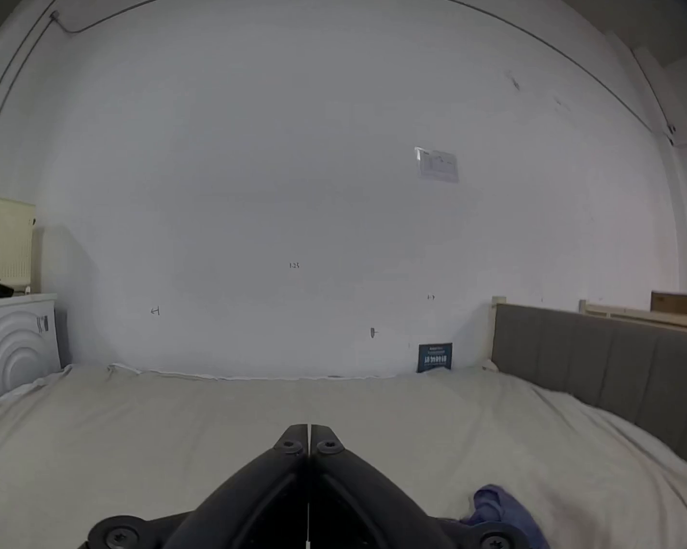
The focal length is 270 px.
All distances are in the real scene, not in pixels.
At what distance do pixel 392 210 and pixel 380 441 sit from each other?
0.942 m

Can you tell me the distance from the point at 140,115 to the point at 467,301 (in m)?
1.941

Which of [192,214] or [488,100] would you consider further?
[488,100]

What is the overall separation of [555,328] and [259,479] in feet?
3.514

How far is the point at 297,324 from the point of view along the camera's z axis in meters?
1.133

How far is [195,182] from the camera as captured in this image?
3.571ft

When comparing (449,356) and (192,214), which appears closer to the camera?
(192,214)

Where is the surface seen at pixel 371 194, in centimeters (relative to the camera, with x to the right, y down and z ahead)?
(12.7, -36.0, 120.0)

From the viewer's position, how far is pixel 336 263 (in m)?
1.167

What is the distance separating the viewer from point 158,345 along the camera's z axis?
3.403ft

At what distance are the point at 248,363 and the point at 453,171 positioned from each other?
1.335m

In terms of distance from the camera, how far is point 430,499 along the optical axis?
0.365 m

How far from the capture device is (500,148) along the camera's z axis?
1.320 metres

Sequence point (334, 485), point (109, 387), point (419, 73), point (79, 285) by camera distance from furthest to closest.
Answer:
point (419, 73), point (79, 285), point (109, 387), point (334, 485)

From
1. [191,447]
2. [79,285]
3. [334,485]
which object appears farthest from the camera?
[79,285]

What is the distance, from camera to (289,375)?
1114 mm

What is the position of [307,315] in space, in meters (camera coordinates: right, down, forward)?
(-0.153, 0.174, 1.140)

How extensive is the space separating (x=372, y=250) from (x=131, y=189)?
1202 mm

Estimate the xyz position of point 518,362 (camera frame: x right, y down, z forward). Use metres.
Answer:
(0.727, 0.335, 0.947)

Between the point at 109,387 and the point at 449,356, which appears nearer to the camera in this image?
the point at 109,387

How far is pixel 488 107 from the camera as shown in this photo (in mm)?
1326

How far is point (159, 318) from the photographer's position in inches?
41.13

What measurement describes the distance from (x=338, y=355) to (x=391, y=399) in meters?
0.365
